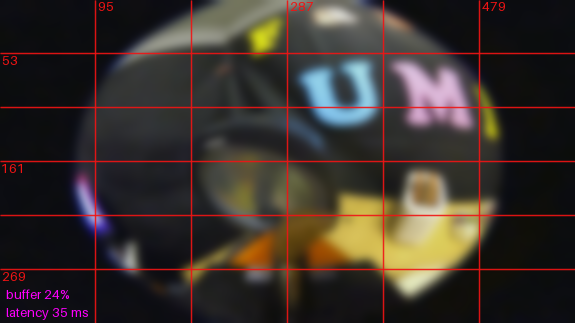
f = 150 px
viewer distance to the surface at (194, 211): 673 mm
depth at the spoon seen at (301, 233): 83 mm
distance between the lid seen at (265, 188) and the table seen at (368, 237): 406 mm
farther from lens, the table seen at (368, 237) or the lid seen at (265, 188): the table
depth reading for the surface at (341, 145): 596 mm
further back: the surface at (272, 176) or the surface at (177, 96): the surface at (177, 96)
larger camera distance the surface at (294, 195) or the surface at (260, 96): the surface at (260, 96)
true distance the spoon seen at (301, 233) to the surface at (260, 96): 805 mm
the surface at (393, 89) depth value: 370 mm
